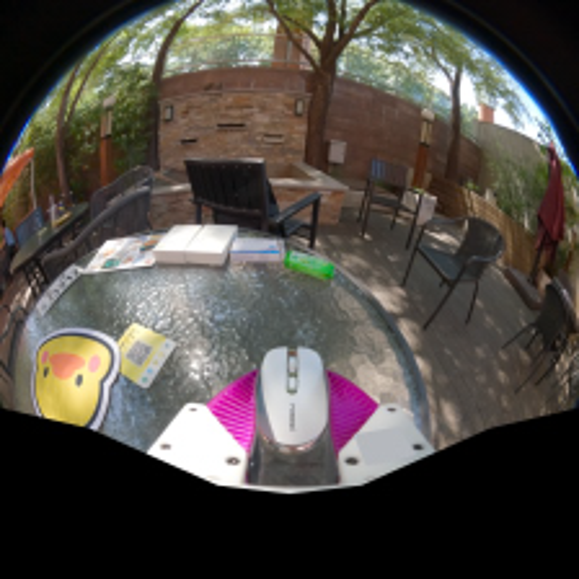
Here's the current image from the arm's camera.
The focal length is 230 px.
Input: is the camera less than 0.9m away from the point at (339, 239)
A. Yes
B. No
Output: B
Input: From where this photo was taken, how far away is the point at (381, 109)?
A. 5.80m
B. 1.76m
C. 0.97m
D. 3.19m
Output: D
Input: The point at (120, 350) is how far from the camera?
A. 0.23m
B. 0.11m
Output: A
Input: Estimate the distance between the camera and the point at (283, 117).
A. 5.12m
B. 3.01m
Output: B
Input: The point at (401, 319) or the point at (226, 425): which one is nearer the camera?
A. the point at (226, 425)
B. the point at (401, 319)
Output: A
